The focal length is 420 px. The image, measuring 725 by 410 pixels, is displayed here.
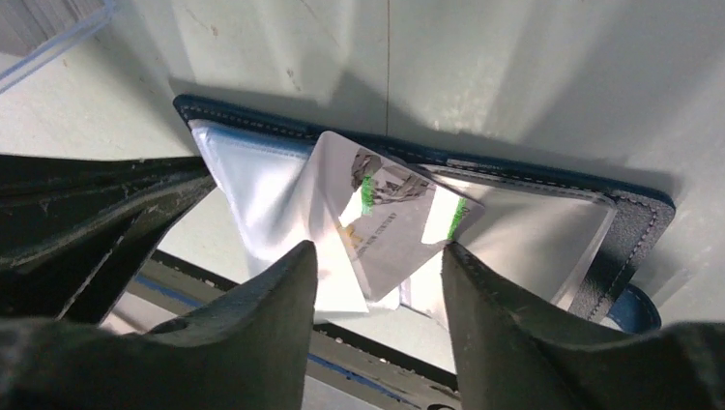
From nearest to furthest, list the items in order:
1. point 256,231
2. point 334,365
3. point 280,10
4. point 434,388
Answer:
point 280,10 < point 256,231 < point 434,388 < point 334,365

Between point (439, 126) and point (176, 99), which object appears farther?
point (176, 99)

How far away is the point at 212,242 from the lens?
0.816ft

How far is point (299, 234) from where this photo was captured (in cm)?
16.0

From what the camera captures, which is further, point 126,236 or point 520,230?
point 126,236

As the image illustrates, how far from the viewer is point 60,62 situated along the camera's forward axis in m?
0.169

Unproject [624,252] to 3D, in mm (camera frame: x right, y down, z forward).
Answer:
(78, 14, 119)

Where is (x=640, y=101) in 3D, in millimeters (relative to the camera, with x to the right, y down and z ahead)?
(59, -22, 85)

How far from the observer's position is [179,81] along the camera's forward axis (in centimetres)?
14.6

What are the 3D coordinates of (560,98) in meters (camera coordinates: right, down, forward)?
(0.045, -0.024, 0.093)

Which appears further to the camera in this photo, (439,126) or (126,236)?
(126,236)

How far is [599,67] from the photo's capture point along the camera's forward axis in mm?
84

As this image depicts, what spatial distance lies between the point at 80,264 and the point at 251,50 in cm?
9.1

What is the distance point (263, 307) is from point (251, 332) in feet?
0.046

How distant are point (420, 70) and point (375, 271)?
0.081 metres

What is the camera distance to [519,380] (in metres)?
0.064

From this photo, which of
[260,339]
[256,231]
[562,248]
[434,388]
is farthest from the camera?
[434,388]

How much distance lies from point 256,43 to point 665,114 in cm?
10.4

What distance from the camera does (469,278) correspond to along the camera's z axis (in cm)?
10.3

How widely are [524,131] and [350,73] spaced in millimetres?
49

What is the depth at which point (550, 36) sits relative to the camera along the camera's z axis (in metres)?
0.084

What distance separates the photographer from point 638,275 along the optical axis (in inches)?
4.88

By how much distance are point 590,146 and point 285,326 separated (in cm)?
8.5
